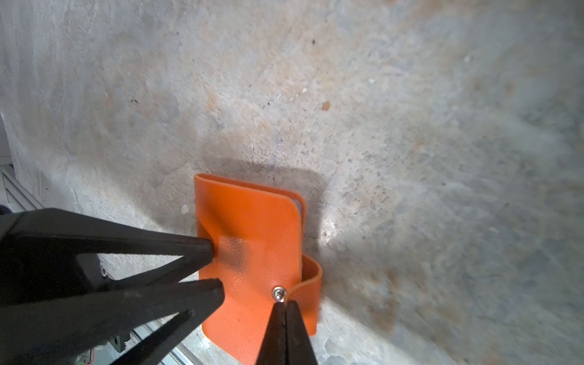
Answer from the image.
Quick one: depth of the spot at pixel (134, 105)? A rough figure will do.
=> 15 centimetres
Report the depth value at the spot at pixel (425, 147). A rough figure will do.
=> 8 centimetres
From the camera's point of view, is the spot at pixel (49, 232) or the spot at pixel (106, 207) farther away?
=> The spot at pixel (106, 207)
